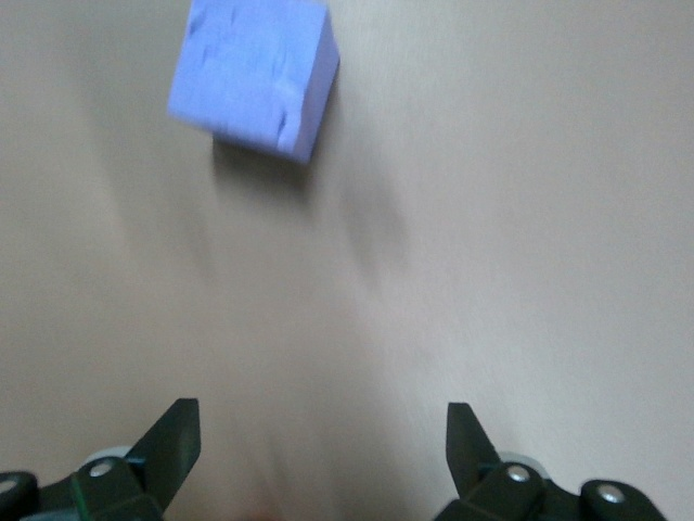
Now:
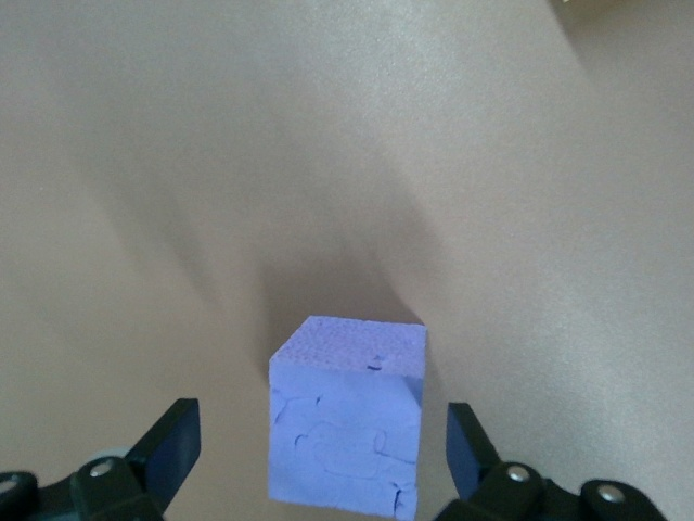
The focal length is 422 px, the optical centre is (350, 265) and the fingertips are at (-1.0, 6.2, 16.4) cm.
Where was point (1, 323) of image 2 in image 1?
out of view
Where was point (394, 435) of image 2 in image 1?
[291, 51]
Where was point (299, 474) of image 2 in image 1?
[201, 87]
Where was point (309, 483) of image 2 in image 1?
[208, 96]
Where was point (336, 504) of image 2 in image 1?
[228, 120]
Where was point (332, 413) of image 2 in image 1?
[245, 26]
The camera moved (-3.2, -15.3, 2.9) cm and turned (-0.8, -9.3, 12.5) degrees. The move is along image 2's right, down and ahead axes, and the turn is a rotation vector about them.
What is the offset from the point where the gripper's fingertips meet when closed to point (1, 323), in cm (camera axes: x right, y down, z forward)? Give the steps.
Same point in image 1: out of view, so can't triangulate
Estimated depth ≈ 25.2 cm
Right of the camera ≈ -21.1 cm
Down from the camera ≈ 3.6 cm
From the fingertips = (right, down, depth) - fingertips = (-21.1, 3.6, 25.2) - (-1.0, 6.2, 16.4) = (-20.1, -2.6, 8.8) cm
Would the fingertips close on that exact spot? no
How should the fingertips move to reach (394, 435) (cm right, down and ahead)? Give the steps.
Same point in image 1: (291, 51)
Lens distortion: small
Corrected for the turn = (291, 51) rotated by (0.8, 9.3, -12.5) degrees = (314, 58)
Shift in y = 58 - 435 = -377 px
Pixels from centre = 58 - 265 = -207 px
Depth = (focal length × move down - pixels from centre × move ahead) / shift = (422 × (-15.3) - (-207) × 2.9) / (-377) = (-6456.6 - (-600.3)) / (-377) = -5856.3 / (-377) = 15.5 cm
Right of the camera = (x - centre x) × depth / focal length = (394 - 350) × 15.5 / 422 = 1.6 cm
Down from the camera = (y - centre y) × depth / focal length = (435 - 265) × 15.5 / 422 = 6.2 cm
From the fingertips = (right, down, depth) - fingertips = (1.6, 6.2, 15.5) - (-1.0, 6.2, 16.4) = (2.6, 0.0, -0.9) cm
Would the fingertips close on that exact spot? maybe
